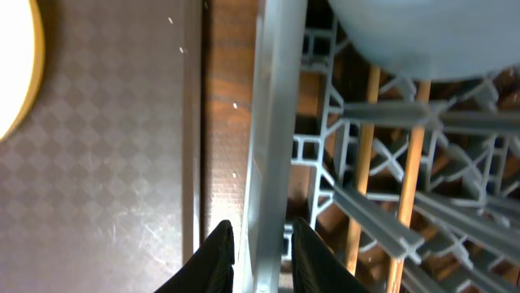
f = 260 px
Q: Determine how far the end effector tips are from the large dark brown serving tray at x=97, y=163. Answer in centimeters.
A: 14.6 cm
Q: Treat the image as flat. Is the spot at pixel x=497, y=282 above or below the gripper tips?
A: below
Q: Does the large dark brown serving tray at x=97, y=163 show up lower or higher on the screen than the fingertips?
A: higher
